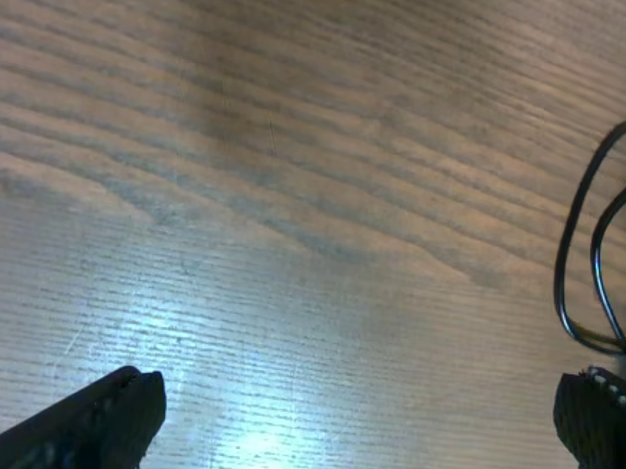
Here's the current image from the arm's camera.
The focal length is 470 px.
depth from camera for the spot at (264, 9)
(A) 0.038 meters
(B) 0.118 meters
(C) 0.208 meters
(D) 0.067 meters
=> C
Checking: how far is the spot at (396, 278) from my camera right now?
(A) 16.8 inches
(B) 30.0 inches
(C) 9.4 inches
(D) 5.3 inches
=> C
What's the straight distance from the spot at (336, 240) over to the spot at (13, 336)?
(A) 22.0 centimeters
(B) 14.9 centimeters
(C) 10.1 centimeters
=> B
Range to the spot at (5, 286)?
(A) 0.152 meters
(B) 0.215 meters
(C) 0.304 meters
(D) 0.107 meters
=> B
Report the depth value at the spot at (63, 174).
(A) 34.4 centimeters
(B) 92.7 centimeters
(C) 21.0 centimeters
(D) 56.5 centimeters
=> C
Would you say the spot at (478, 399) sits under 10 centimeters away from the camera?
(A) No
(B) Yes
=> A
